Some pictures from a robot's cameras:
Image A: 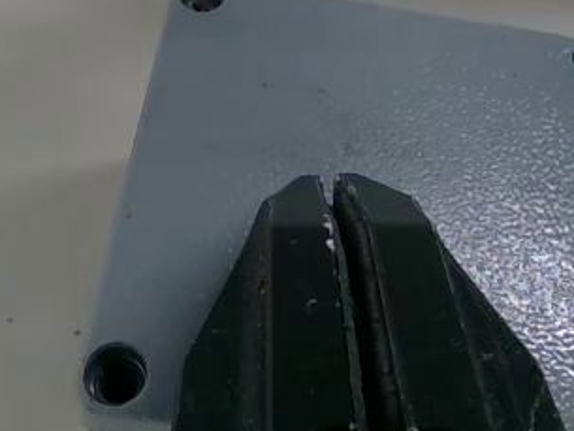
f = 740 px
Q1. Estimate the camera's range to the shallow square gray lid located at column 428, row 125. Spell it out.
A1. Eleven centimetres.

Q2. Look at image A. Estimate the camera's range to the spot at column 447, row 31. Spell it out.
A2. Twelve centimetres.

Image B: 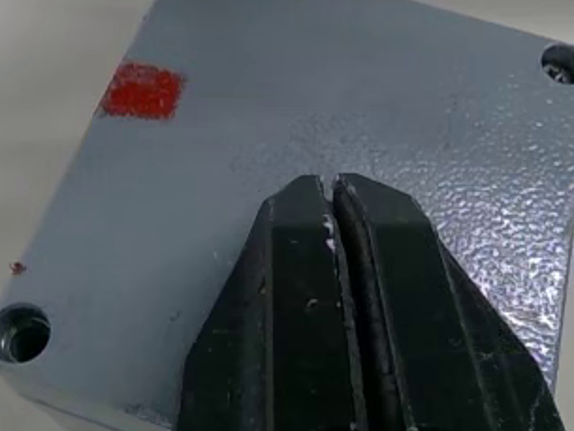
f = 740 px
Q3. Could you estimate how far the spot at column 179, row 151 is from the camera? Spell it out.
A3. Ten centimetres.

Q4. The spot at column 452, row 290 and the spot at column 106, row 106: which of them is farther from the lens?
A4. The spot at column 106, row 106.

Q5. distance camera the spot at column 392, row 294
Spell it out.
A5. Seven centimetres.

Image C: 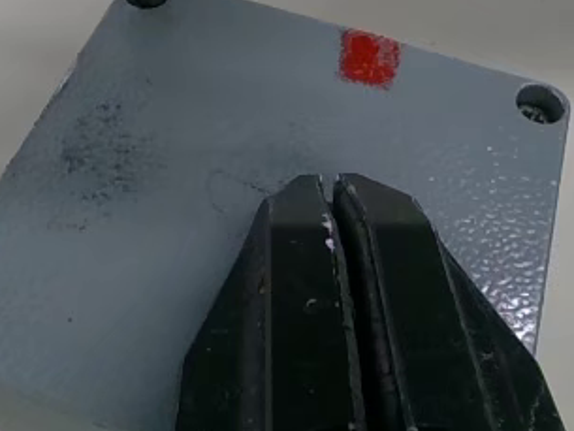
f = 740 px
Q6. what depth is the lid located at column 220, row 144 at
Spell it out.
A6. Ten centimetres.

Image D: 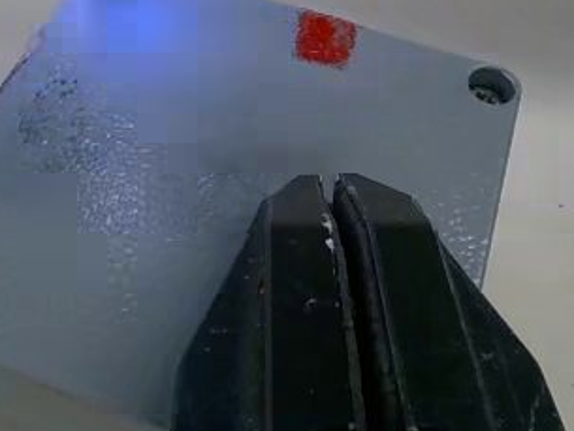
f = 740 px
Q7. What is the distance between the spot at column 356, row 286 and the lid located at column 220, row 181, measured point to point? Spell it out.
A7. Three centimetres.

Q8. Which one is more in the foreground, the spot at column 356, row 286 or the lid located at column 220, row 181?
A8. The spot at column 356, row 286.

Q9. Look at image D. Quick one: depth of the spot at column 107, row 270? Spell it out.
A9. Nine centimetres.

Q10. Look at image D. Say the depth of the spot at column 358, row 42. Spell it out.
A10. Eleven centimetres.

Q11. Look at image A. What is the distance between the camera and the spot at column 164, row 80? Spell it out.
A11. Eleven centimetres.

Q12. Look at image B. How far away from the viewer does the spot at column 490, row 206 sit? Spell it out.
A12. Ten centimetres.

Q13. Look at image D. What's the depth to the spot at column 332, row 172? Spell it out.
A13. Ten centimetres.

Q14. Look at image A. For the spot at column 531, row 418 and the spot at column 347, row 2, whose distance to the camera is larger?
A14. The spot at column 347, row 2.

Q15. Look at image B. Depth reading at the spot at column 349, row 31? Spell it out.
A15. Eleven centimetres.

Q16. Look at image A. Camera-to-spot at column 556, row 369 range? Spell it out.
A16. Nine centimetres.

